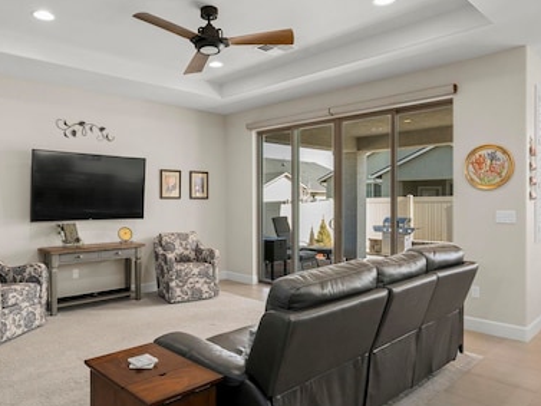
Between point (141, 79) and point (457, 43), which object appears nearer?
point (457, 43)

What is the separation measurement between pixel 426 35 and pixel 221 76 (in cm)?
268

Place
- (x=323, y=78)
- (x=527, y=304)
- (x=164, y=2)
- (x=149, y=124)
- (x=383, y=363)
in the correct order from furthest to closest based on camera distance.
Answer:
(x=149, y=124), (x=323, y=78), (x=527, y=304), (x=164, y=2), (x=383, y=363)

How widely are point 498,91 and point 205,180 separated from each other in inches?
162

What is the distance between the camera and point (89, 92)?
5.53 m

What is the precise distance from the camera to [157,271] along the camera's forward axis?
5.87 m

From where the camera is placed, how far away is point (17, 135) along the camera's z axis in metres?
4.92

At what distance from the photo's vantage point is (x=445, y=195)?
4959mm

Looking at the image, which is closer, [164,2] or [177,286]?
[164,2]

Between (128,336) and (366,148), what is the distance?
3.58 metres

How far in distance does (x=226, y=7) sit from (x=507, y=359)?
3.69 m

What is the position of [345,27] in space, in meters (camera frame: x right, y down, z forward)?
(0.69, -1.65, 4.23)

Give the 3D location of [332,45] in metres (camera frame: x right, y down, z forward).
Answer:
(0.63, -1.65, 4.71)

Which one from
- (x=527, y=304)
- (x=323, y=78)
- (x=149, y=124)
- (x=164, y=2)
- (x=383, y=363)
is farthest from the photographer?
(x=149, y=124)

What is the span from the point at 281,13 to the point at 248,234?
370cm

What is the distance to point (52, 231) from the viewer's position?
520cm

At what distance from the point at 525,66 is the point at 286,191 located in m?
3.44

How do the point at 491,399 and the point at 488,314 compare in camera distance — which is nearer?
the point at 491,399

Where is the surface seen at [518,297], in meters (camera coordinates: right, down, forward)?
(2.27, 0.87, 4.23)

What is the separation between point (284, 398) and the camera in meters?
1.94

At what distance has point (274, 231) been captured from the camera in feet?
22.2

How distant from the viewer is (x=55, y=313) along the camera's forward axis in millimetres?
4813

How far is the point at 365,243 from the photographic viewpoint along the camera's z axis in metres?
5.75
